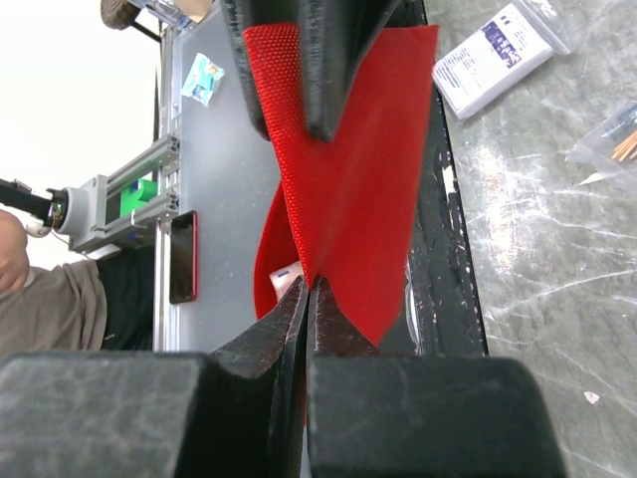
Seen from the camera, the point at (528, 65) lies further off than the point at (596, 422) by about 58 millimetres.
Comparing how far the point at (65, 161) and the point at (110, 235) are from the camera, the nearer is the point at (110, 235).
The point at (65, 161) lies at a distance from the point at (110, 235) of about 873 millimetres.
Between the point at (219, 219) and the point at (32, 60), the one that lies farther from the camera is the point at (32, 60).
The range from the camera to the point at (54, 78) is 1492 millimetres.
